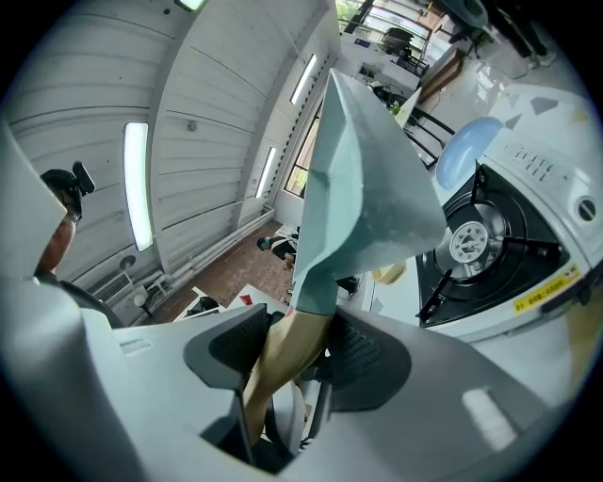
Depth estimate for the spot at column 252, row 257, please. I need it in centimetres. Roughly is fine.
328 cm.
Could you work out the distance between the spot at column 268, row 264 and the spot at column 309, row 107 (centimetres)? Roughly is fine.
428 cm or so.
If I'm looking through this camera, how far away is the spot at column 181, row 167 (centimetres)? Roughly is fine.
It's about 140 cm away.
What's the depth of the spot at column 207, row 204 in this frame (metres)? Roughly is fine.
Somewhere near 2.25 m.
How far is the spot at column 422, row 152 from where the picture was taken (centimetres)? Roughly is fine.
Close to 164 cm.
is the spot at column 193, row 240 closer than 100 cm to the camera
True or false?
false
